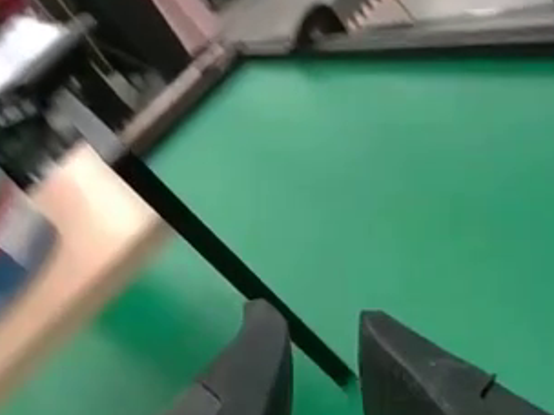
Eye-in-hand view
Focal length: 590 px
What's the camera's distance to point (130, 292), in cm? approx. 56.9cm
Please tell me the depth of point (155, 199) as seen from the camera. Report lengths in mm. approx. 248mm
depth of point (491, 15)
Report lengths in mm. approx. 2445mm
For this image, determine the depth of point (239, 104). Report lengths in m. approx. 0.753m
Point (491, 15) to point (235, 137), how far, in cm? approx. 210.8cm
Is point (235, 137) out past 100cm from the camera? no
